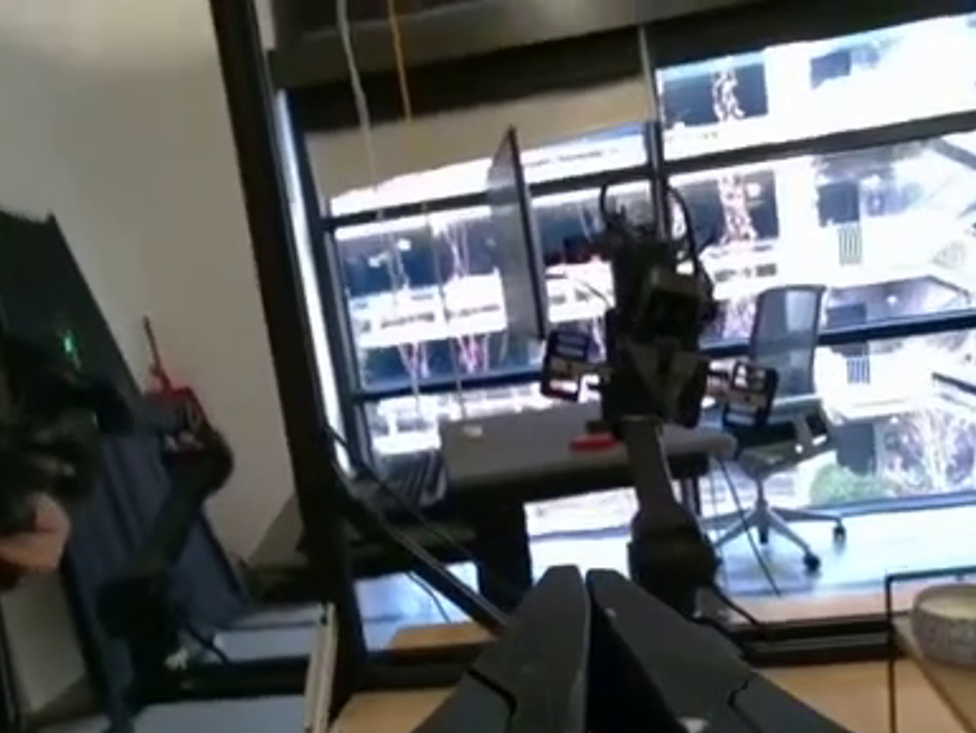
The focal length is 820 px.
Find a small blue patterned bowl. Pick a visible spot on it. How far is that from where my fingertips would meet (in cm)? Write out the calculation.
Where the fingertips would meet: at (599, 600), depth ~ 10.9 cm
Small blue patterned bowl: at (967, 630), depth ~ 51.7 cm
Ahead = object depth - fingertip depth = 51.7 - 10.9 = 40.8 cm
Right of the fingertips ~ 27.3 cm
Down from the fingertips ~ 8.9 cm
Distance = sqrt(ahead**2 + right**2 + down**2) = sqrt(40.8**2 + 27.3**2 + 8.9**2) = 49.9 cm
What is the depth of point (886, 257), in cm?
367.3
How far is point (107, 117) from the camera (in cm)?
375.5
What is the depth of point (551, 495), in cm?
133.0
